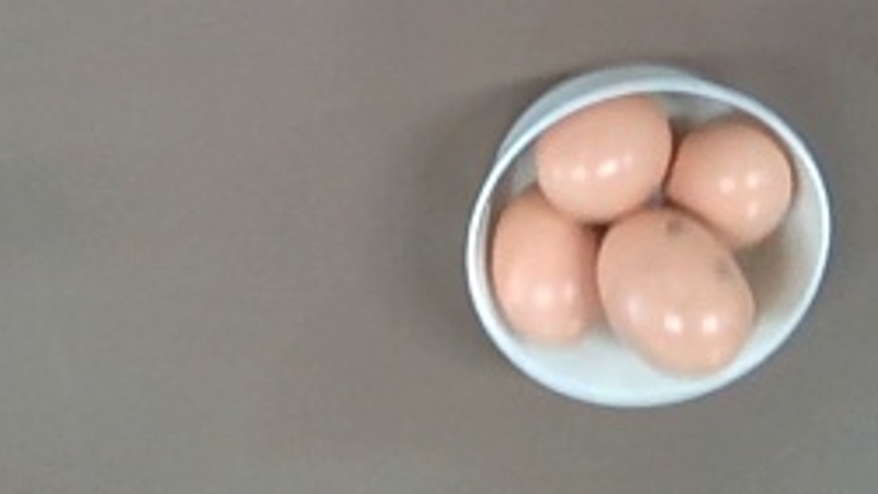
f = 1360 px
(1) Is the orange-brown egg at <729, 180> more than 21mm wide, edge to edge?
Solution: yes
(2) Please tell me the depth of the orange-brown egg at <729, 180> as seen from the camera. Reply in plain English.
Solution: The z-distance from the camera to the orange-brown egg at <729, 180> is 430mm.
